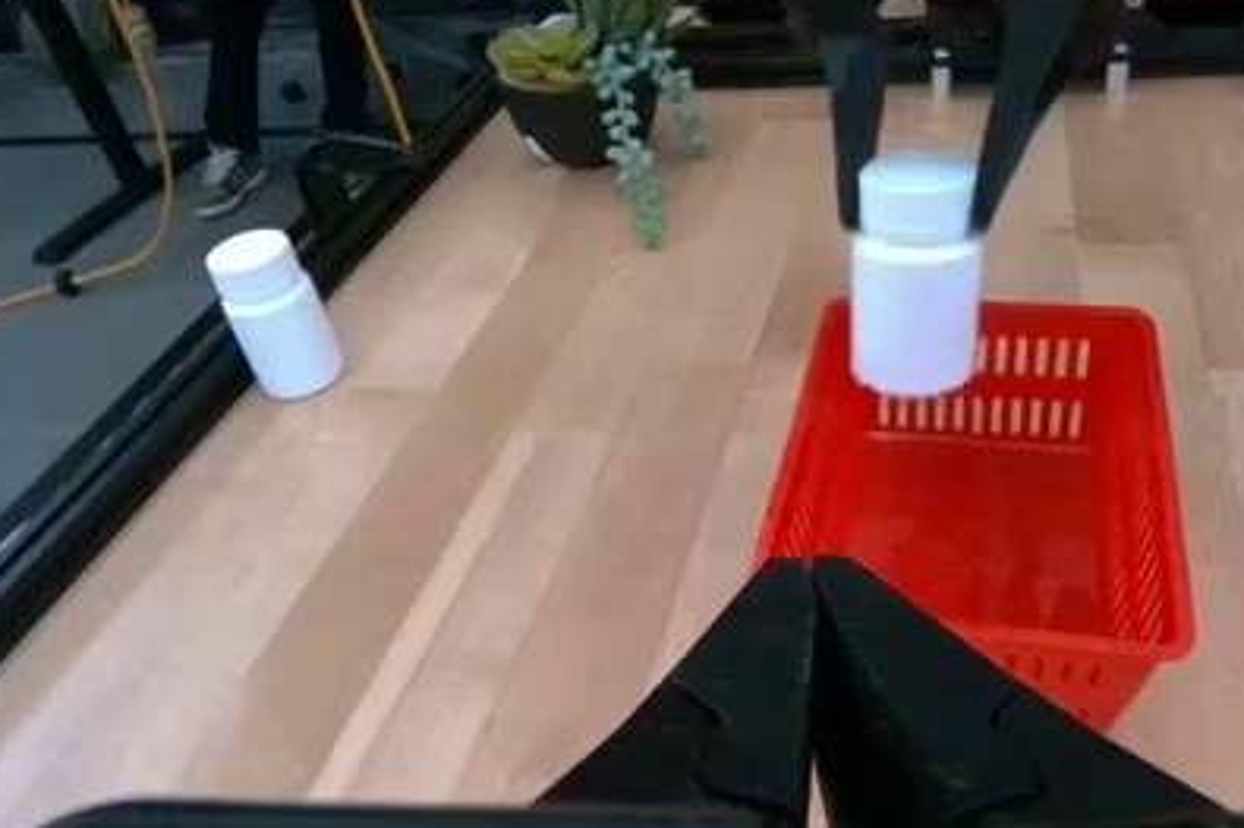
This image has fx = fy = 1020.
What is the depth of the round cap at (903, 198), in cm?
30.6
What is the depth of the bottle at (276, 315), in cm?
45.2
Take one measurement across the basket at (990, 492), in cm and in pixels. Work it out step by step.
True size ≈ 12.5 cm
Edge pixels: (794, 428), (1182, 539)
Size in pixels = √((1182 − 794)² + (539 − 428)²) = 404 px
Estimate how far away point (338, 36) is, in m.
2.19
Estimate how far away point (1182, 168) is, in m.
0.54
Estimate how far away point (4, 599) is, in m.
0.37
